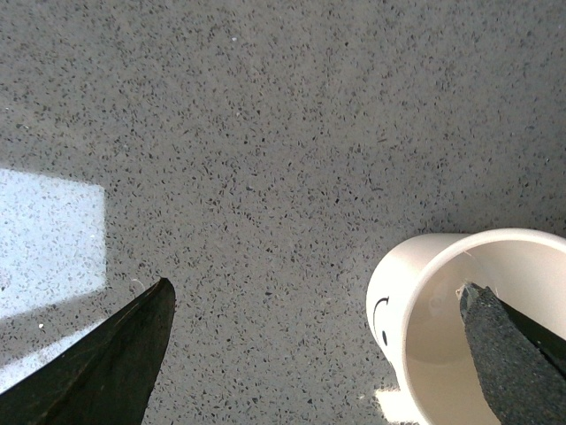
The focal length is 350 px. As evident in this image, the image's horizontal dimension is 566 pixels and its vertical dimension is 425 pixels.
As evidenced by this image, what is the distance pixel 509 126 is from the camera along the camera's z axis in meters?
0.222

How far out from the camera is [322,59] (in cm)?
22.8

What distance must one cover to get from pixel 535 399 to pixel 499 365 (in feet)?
0.034

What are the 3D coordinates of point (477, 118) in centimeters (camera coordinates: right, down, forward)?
(12.4, -6.3, 22.3)

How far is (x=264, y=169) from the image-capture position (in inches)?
8.90

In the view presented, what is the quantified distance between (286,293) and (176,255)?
0.245ft

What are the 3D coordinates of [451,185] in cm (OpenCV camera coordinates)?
(10.7, -2.0, 22.2)

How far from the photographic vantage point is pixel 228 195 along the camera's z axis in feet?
0.742

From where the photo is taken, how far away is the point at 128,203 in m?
0.228

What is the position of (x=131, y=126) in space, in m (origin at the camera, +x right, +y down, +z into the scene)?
(-0.099, -0.060, 0.230)

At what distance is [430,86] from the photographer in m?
0.225

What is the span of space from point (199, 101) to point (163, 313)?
0.560 ft

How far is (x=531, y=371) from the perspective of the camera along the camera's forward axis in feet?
0.246

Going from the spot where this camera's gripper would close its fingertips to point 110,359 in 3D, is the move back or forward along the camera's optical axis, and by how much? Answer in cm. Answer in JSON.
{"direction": "back", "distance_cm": 3.2}

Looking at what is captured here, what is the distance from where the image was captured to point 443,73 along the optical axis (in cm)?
22.5

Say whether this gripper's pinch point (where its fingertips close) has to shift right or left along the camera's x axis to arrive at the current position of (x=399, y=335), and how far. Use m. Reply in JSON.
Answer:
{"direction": "right", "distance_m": 0.034}

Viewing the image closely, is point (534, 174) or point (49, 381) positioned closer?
point (49, 381)

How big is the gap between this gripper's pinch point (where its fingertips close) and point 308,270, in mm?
122

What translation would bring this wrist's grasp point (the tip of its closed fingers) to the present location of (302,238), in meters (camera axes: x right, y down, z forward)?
(0.004, -0.008, 0.122)

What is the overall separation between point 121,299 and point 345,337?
145 mm

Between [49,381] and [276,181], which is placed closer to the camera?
[49,381]

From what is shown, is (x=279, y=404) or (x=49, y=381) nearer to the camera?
(x=49, y=381)

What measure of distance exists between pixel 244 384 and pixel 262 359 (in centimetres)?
1.9

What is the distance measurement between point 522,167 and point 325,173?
0.409 ft

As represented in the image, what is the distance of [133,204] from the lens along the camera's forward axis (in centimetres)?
22.8
